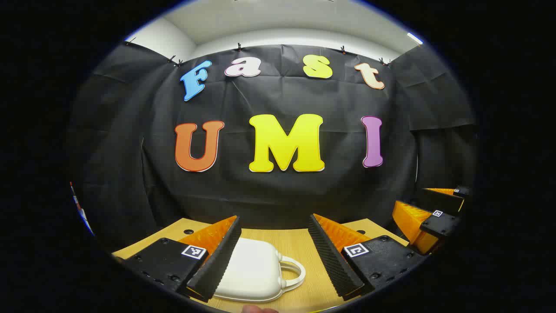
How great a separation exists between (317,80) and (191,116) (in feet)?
2.304

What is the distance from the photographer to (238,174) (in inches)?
22.88

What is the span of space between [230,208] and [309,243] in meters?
0.394

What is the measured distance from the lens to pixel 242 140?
23.23 inches

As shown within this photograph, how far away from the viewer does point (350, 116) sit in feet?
1.939

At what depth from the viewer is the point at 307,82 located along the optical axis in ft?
1.970

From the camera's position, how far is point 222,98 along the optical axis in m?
0.605

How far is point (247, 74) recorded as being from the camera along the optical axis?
0.605m

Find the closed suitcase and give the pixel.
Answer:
[254, 271]

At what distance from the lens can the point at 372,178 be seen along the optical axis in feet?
1.882

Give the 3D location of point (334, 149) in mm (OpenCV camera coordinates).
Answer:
(258, -45, 580)

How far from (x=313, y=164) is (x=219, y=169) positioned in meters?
0.418

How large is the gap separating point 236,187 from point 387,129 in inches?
33.80

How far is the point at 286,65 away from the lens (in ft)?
1.977

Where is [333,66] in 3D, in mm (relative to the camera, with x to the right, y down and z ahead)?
(342, -633, 607)
